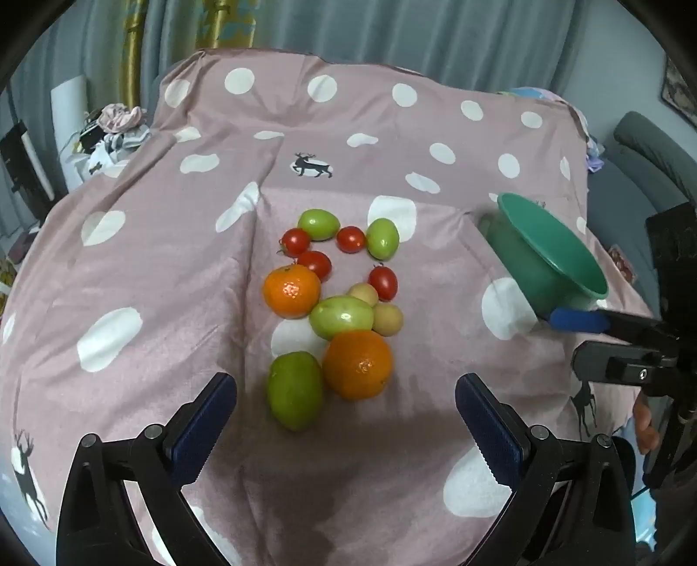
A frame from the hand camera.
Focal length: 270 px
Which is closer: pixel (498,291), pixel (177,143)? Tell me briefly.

pixel (498,291)

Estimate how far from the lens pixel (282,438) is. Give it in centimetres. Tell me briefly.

Estimated at 14.7 cm.

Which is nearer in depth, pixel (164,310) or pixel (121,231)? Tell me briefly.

Should be pixel (164,310).

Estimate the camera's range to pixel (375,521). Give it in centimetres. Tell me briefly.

Roughly 11.8 cm.

